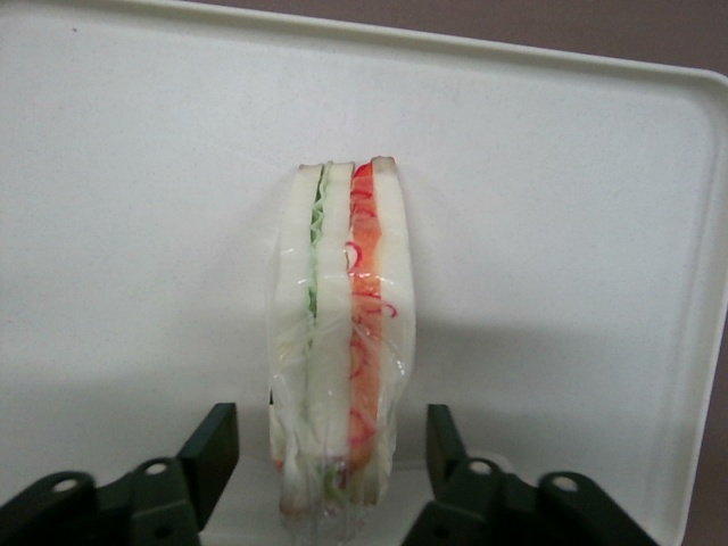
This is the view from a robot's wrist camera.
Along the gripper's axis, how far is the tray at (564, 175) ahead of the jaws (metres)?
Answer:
0.069 meters
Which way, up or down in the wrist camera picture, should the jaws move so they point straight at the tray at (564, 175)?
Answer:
up
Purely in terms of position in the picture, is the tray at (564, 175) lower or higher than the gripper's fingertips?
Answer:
higher
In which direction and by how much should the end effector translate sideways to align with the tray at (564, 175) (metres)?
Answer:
0.110 meters right
